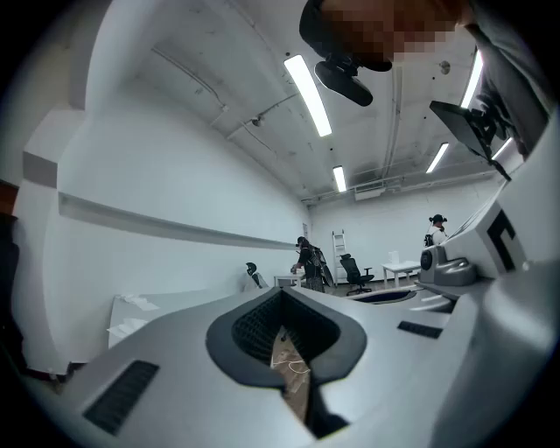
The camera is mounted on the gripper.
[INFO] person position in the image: column 307, row 259
